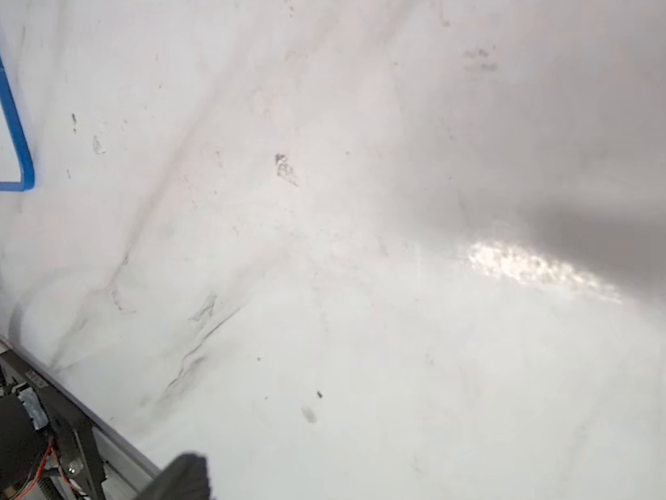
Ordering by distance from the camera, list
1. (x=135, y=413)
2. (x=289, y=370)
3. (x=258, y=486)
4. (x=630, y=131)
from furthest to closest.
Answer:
1. (x=135, y=413)
2. (x=258, y=486)
3. (x=289, y=370)
4. (x=630, y=131)

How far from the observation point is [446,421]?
0.149 metres

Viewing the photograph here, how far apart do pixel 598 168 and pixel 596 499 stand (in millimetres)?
73

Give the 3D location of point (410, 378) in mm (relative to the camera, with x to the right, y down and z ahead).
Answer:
(23, 33, 154)

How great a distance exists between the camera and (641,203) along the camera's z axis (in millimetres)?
89

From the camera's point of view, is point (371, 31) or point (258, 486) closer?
point (371, 31)

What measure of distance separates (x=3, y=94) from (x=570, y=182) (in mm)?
336

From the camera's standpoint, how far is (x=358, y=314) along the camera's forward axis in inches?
6.38

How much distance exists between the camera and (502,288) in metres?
0.119

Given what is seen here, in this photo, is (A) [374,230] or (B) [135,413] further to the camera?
(B) [135,413]

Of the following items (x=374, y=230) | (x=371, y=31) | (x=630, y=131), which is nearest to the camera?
(x=630, y=131)

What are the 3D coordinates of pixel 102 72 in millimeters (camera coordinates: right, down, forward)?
(-91, -69, 238)

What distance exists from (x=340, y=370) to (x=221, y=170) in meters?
0.074

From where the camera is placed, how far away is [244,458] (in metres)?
0.258

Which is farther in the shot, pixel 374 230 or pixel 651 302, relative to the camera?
pixel 374 230

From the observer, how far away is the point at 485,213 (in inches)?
4.57

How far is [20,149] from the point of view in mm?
346

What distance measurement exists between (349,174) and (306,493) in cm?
13.2

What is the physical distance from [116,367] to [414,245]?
0.265 meters

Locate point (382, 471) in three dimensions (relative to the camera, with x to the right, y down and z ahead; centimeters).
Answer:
(1.8, 6.4, 18.0)

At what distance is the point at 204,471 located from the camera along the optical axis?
107 mm

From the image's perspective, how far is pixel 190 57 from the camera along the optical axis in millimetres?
185
